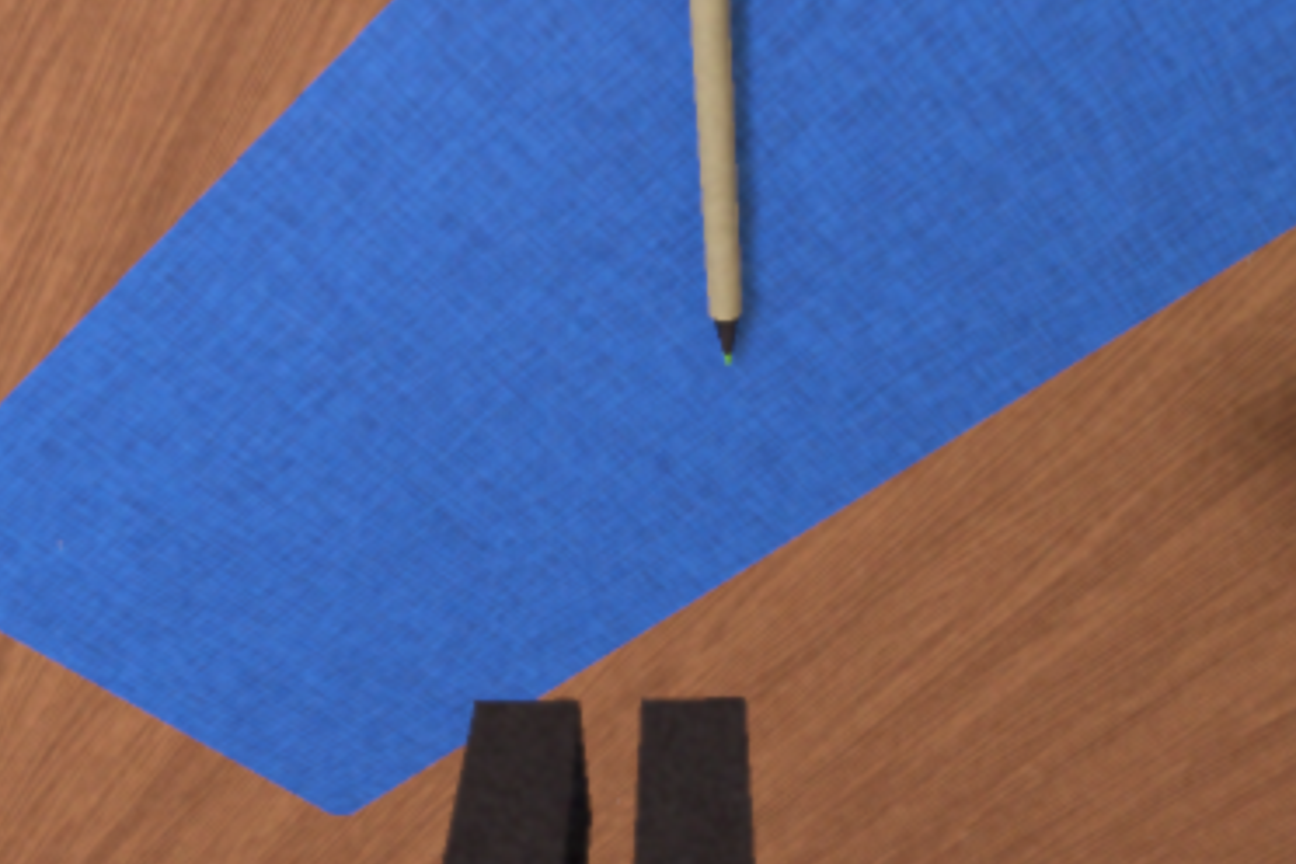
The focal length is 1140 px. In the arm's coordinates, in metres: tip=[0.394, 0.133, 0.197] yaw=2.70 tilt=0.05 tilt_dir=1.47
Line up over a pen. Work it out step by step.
Pen: at (712, 74)
Spot straight below the gripper: (642, 98)
Error right in the image ≈ 0.018 m
Error up in the image ≈ 0.009 m
Image right, in the arm's axes = (cos(yaw), sin(yaw)) = (cos(2.70), sin(2.70)) = (-0.904, 0.427)
Image up, in the arm's axes = (-sin(yaw), cos(yaw)) = (-0.427, -0.904)
Move = error right × image right + error up × image up = 0.018 × (-0.904, 0.427) + 0.009 × (-0.427, -0.904) = (-0.020, 0.000) m
Goal = tip + move = (0.394, 0.133) + (-0.020, 0.000) = (0.374, 0.133) m
Length of the move = √((-0.020)² + 0.000²) = 0.02000 m
Lined up to begin with (within 0.02 m)? 0.02000 ≥ 0.02, so no
